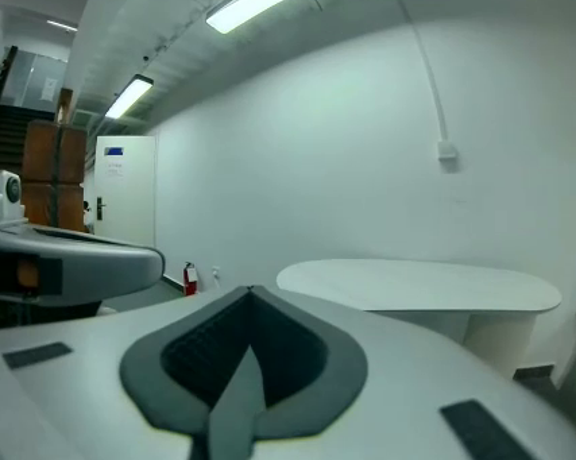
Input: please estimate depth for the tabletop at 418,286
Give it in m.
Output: approximately 0.763 m
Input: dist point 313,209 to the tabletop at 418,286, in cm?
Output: approximately 74.9 cm
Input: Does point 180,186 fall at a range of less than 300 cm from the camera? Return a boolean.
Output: true
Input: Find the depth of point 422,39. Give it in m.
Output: approximately 0.784 m
